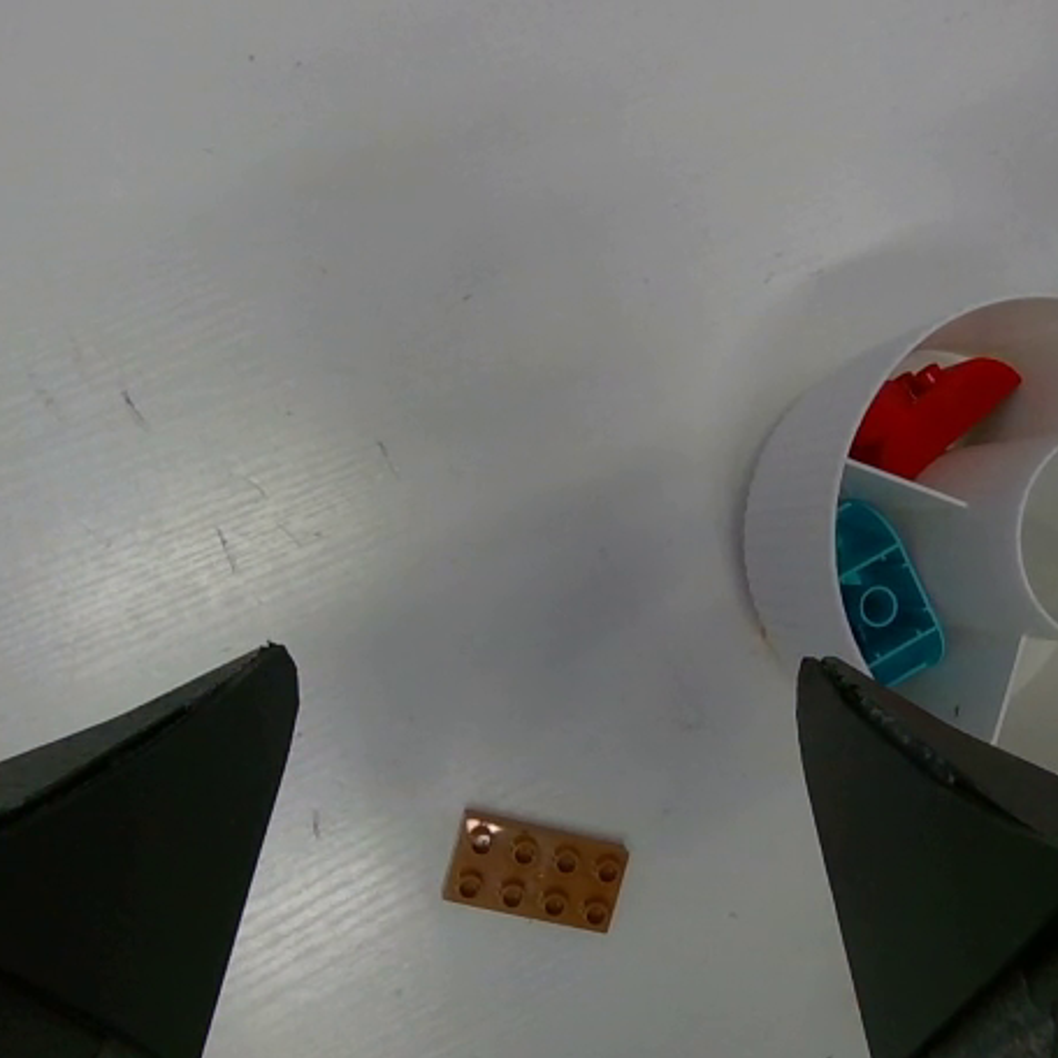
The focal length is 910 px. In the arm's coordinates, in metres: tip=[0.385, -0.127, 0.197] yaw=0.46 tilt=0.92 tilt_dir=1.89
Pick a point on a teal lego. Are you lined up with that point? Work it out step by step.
Teal lego: at (889, 609)
Spot straight below the gripper: (468, 623)
Offset right in the image: about 0.130 m
Offset up in the image: about 0.008 m
Image right, in the arm's axes = (cos(yaw), sin(yaw)) = (cos(0.46), sin(0.46)) = (0.896, 0.444)
Image up, in the arm's axes = (-sin(yaw), cos(yaw)) = (-0.444, 0.896)
Move = offset right * image right + offset up * image up = 0.130 * (0.896, 0.444) + 0.008 * (-0.444, 0.896) = (0.113, 0.065) m
Target = tip + move = (0.385, -0.127) + (0.113, 0.065) = (0.498, -0.062) m
Length of the move = sqrt(0.113^2 + 0.065^2) = 0.130 m
Lined up (within 0.02 m)? 0.130 >= 0.02, so no
